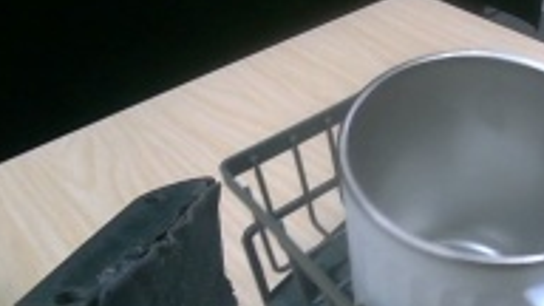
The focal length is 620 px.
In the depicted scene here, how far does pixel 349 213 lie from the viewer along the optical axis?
17.4cm

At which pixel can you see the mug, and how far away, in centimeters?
(483, 211), 23.2 centimeters

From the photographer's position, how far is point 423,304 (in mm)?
167

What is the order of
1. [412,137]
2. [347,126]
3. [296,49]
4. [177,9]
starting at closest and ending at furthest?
[347,126] < [412,137] < [296,49] < [177,9]

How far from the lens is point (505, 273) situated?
0.145 metres

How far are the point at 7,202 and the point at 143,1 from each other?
0.670 meters

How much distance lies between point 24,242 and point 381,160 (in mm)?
294

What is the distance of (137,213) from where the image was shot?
8.7 cm

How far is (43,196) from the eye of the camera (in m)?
0.463

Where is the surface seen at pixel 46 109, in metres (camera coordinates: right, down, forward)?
(-0.347, -0.069, 1.073)

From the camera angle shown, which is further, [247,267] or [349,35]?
[349,35]

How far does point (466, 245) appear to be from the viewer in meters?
0.240

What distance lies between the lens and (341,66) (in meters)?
0.528

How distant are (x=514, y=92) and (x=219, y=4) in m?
1.001

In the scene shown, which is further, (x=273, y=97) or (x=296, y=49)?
(x=296, y=49)

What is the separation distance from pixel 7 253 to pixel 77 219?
0.044 meters

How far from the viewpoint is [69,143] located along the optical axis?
51.2 centimetres

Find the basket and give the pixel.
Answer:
(284, 179)

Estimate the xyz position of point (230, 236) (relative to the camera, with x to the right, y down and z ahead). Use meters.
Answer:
(-0.023, 0.051, 0.391)
